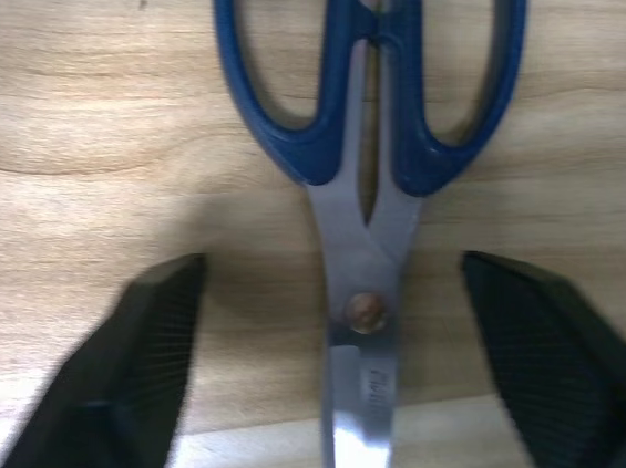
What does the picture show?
A pair of closed scissors with blue handles lies on a wood-grain surface between two dark, blurry gripper fingers.
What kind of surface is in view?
A light wood-grain surface
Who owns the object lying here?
I can't tell who owns it from the photo.
What distance is the steel scissors at (372, 169) from the camera at (inches)? Round it.
Roughly 4 in.
depth of the point at (222, 243)
I need it in inches. Round it.
Roughly 4 in.
